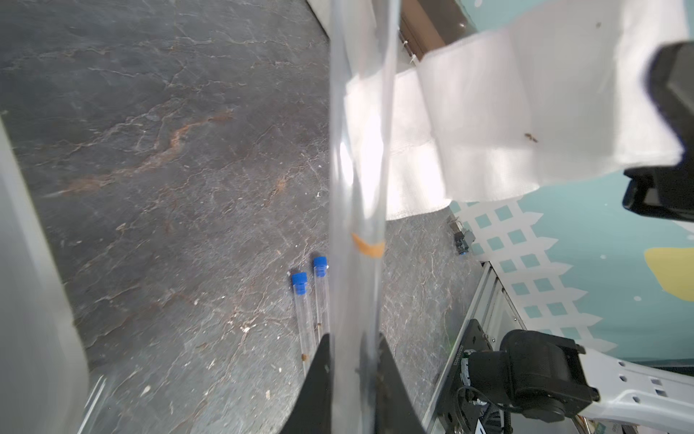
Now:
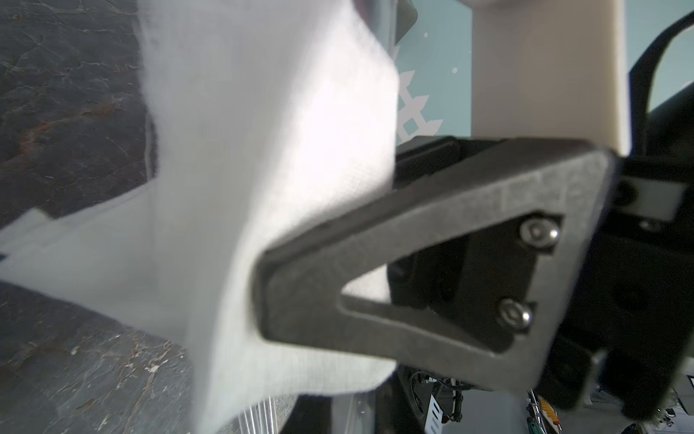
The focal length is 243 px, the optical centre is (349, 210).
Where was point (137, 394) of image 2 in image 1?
[234, 347]
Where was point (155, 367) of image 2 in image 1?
[247, 328]
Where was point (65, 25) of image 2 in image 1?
[200, 52]
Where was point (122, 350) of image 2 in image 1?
[226, 309]
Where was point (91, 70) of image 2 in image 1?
[215, 86]
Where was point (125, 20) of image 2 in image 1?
[237, 47]
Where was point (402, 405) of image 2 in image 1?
on the gripper
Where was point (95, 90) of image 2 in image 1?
[216, 102]
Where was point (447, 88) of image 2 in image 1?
hidden
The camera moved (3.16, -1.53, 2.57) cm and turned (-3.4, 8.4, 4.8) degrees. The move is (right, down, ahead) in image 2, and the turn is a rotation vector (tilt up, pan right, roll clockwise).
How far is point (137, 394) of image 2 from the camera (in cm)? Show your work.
In image 1: (234, 347)
Lens distortion: small, but non-square pixels can throw off triangulation
Depth ≈ 17.2 cm
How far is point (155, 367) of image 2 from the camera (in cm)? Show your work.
In image 1: (247, 328)
Lens distortion: small, but non-square pixels can throw off triangulation
Depth ≈ 18.3 cm
